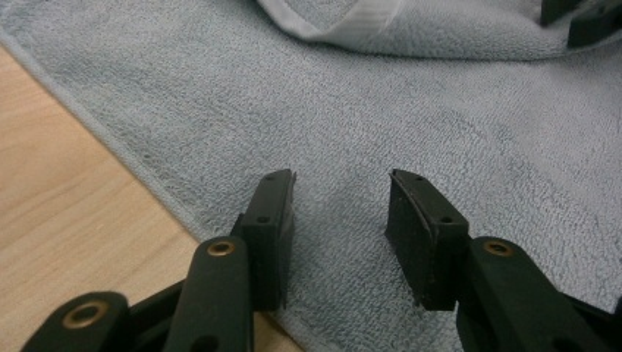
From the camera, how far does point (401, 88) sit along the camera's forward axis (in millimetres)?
161

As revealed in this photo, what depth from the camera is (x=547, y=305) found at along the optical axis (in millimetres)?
52

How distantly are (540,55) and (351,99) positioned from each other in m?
0.143

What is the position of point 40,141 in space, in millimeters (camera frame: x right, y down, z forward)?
(-98, -13, 115)

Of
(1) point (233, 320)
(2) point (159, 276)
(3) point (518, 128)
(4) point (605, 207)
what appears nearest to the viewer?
(1) point (233, 320)

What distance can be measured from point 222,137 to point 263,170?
0.021 metres

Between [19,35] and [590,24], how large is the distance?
0.892 ft

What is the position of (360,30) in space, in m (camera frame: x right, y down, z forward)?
(0.025, -0.075, 0.163)

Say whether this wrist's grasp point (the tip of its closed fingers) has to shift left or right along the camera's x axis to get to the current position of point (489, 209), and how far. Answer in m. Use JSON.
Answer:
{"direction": "right", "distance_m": 0.056}

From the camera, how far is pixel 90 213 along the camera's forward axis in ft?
0.345

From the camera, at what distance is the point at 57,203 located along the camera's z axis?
0.105m

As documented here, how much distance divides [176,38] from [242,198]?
9.1 centimetres

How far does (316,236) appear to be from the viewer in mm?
95

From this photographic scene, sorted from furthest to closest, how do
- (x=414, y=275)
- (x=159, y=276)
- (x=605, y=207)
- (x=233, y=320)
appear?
(x=605, y=207) > (x=159, y=276) > (x=414, y=275) > (x=233, y=320)

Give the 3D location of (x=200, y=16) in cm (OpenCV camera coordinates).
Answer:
(-5.6, -8.1, 16.0)

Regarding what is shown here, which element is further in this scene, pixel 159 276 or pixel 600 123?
pixel 600 123

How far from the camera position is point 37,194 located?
0.345 ft

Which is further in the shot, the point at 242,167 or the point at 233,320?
the point at 242,167

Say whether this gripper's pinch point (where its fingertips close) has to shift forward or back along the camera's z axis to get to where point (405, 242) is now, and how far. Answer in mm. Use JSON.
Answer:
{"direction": "back", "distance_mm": 29}

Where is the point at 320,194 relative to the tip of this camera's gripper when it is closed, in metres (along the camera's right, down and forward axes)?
(-0.007, -0.002, -0.010)

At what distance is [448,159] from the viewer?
13.2 centimetres

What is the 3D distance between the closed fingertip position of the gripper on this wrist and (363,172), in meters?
0.013

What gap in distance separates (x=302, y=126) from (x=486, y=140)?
0.287 ft

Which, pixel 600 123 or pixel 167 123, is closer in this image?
pixel 167 123

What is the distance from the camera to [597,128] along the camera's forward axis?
0.175 metres

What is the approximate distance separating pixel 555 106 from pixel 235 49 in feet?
0.584

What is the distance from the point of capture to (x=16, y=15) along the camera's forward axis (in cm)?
13.4
